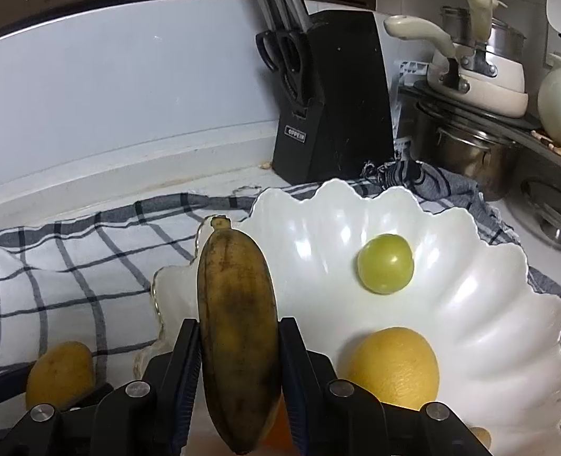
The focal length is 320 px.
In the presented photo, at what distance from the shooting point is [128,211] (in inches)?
13.59

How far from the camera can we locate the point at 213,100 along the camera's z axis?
40.6 cm

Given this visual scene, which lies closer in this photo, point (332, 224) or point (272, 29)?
point (332, 224)

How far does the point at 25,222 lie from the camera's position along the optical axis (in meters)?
0.327

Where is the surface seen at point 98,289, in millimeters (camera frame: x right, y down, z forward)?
(-163, 55, 256)

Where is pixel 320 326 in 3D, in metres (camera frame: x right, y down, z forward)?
(0.032, 0.073, 0.237)

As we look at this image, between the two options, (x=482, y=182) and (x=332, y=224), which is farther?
(x=482, y=182)

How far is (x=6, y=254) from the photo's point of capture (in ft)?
0.891

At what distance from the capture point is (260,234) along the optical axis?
0.257 meters

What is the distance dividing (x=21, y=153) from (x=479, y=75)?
0.621 m

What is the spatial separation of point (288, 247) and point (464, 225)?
160 millimetres

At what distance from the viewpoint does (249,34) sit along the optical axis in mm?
376

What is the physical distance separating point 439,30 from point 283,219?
1.013 ft

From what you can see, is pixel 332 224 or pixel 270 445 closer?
pixel 270 445

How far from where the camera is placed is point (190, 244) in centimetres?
31.8

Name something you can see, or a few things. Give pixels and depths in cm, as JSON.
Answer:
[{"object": "brown-spotted banana", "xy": [236, 338], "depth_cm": 9.7}, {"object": "black knife block", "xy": [331, 101], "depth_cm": 35.0}]

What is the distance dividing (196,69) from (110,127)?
5.18 inches

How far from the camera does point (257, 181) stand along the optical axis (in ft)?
1.434
